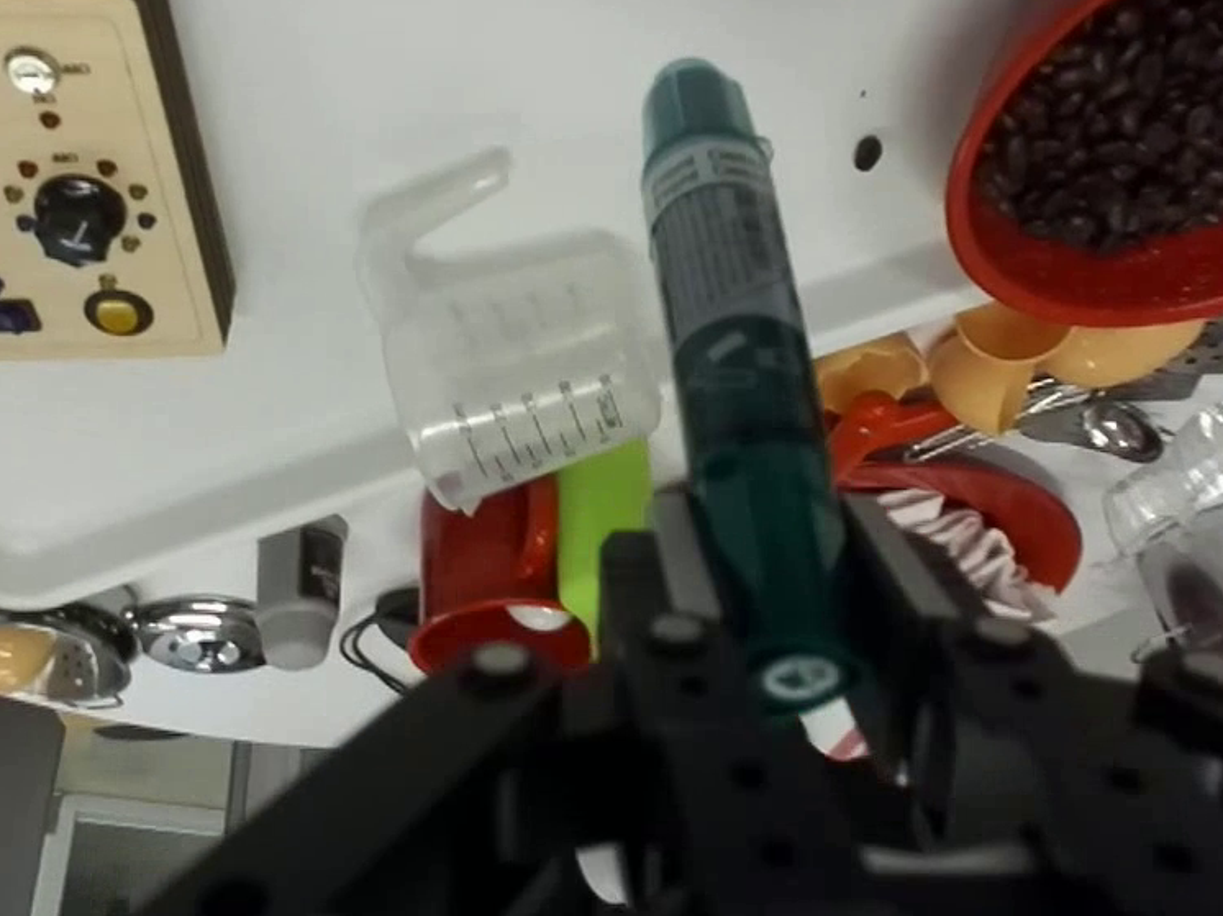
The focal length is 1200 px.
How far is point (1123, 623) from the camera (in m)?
0.729
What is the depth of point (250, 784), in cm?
132.8
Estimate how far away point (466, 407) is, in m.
0.413
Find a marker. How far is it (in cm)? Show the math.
Position in the image: (728, 279)
Edges: (678, 397), (813, 372)
Span in pixels = sqrt((813 - 678)^2 + (397 - 372)^2) = 137 px
Physical span ≈ 1.9 cm
Distance = focal length * physical span / span in pixels = 1200 * 1.9 / 137 = 16.6 cm
